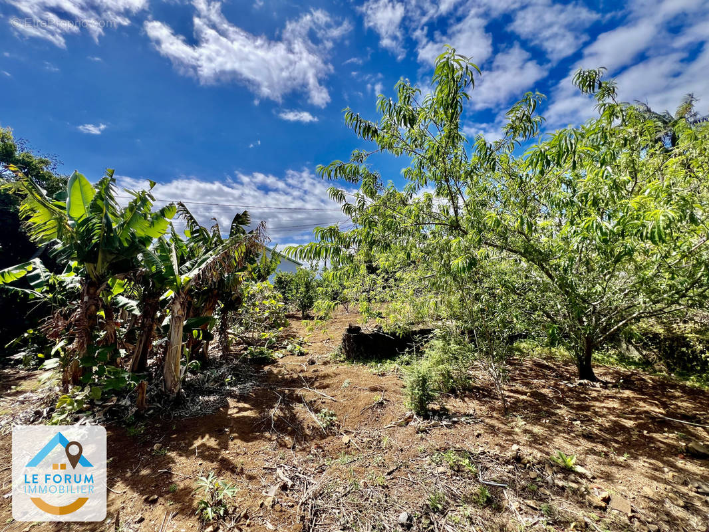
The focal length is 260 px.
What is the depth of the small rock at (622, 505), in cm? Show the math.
Edge pixels: (610, 500), (631, 508)
Physical size ~ 18.8 cm
Size in the image = sqrt((631 - 610)**2 + (508 - 500)**2) = 22 px
Distance from the camera = focal length * physical size / size in the image = 260 * 18.8 / 22 = 222.2 cm
